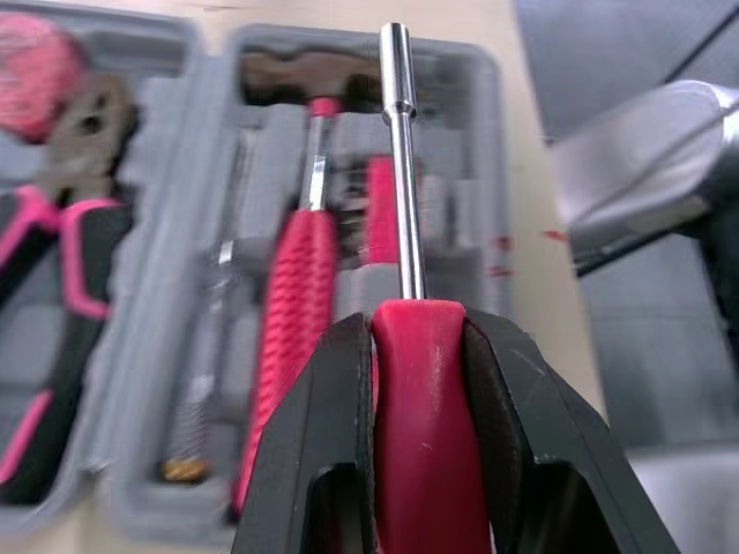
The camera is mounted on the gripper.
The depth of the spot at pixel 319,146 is 171 mm.
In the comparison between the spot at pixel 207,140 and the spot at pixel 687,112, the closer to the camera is the spot at pixel 207,140.
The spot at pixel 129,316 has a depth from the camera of 141 mm.
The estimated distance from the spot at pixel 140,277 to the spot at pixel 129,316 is 13 mm.
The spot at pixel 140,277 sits 146 mm from the camera.
